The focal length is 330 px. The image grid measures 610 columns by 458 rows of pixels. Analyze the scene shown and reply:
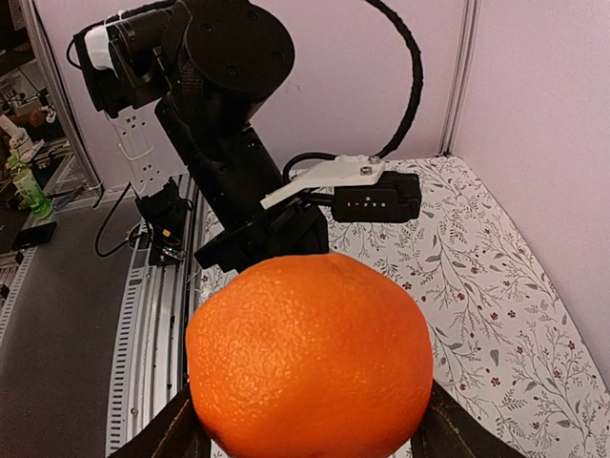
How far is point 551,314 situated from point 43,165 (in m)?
1.687

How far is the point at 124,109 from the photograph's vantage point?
0.407m

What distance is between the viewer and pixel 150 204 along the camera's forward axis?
1.852 feet

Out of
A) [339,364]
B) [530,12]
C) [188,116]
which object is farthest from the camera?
[530,12]

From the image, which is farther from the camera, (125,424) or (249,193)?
(125,424)

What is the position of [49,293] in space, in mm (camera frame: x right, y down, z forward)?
(-581, 151, 563)

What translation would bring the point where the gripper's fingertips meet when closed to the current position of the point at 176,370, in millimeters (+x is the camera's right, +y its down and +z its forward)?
(-210, 180, 368)

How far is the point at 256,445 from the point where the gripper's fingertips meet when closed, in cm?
3.6

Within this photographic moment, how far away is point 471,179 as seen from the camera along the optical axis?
786mm

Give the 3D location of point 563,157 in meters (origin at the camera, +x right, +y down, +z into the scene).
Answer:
(0.499, -0.133, 0.484)

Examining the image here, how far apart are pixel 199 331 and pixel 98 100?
0.439 meters

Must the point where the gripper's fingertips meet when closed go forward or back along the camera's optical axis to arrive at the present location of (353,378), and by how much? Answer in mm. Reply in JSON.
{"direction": "back", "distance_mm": 30}

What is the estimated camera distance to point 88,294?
56.6 cm

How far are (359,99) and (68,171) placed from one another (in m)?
0.992

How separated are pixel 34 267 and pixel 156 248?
374 millimetres

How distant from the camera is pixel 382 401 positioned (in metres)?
0.064

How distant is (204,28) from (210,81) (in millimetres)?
31

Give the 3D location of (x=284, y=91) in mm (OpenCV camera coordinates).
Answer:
(-52, -322, 728)

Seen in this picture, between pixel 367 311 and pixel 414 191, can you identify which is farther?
pixel 414 191

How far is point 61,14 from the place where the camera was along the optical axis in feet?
1.532

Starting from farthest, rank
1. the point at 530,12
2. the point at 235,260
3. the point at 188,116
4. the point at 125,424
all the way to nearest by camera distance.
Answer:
the point at 530,12, the point at 125,424, the point at 235,260, the point at 188,116

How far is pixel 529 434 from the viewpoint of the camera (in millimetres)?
347

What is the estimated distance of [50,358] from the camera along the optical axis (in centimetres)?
45.6

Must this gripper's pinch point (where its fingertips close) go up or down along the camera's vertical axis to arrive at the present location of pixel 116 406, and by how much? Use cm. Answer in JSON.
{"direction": "down", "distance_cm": 24.0}

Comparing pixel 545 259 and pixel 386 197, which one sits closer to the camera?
pixel 386 197

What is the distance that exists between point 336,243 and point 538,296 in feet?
1.412

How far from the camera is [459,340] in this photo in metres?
0.482
